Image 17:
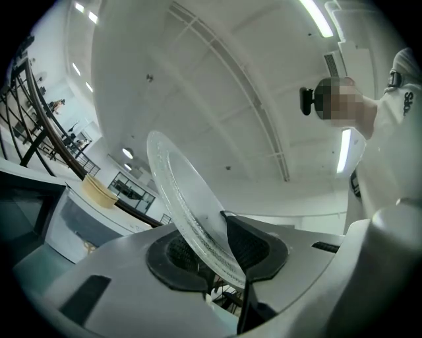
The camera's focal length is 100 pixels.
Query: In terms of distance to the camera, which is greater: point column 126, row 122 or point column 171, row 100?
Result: Probably point column 126, row 122.
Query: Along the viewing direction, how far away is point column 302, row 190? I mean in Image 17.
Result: That's 2.53m.
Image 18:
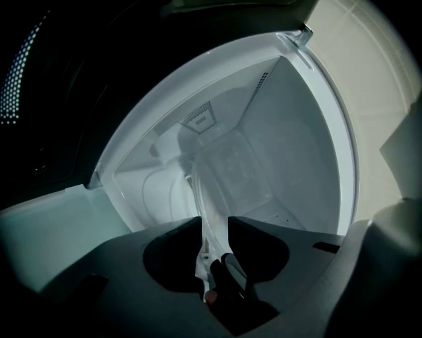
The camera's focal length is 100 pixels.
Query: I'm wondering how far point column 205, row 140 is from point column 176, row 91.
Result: It's about 0.24m.
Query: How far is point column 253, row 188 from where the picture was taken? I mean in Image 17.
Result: Roughly 3.76m from the viewpoint.
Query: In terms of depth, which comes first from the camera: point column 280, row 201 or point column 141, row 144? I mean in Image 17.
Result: Point column 280, row 201 is nearer the lens.
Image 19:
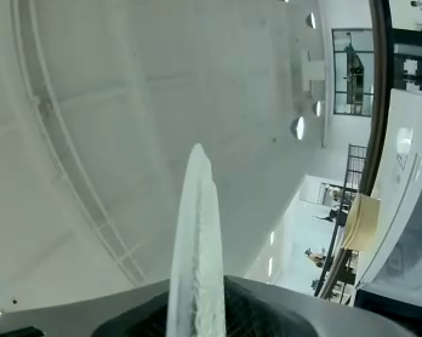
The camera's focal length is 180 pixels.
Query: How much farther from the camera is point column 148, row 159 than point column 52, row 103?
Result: 1.12m behind.
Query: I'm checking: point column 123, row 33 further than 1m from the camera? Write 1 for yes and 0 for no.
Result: 1
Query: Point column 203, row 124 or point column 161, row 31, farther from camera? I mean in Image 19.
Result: The more distant is point column 203, row 124.
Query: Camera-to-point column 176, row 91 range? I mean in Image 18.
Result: Maybe 0.05m.
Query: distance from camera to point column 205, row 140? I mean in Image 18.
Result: Looks like 0.28m.
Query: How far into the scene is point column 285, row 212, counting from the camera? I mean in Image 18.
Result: Maybe 0.24m.
